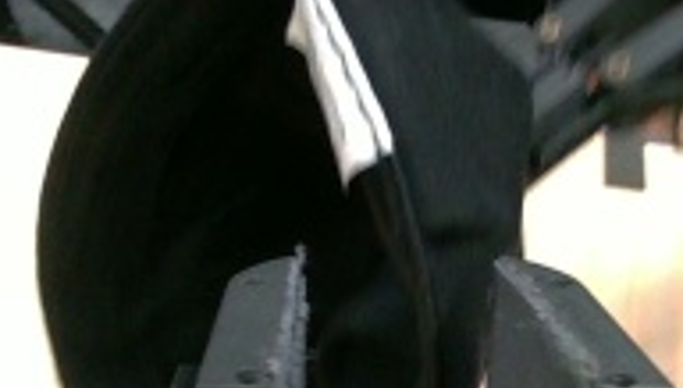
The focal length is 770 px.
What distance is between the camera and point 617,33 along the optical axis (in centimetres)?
22.6

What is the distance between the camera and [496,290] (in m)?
0.103

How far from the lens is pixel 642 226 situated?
39.2 cm

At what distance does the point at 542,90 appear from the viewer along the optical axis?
0.205m

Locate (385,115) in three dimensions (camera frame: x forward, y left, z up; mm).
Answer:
(127, -7, 12)

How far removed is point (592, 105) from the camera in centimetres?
20.0

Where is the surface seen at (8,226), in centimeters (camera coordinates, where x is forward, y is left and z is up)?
(39.8, 17.3, -1.7)

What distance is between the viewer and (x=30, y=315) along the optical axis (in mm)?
356

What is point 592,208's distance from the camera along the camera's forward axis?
1.315 feet

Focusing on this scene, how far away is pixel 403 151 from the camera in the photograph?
127 mm

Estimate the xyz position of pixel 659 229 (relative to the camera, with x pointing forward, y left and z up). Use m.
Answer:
(0.390, -0.160, -0.018)

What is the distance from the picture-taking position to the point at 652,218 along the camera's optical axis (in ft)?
1.295
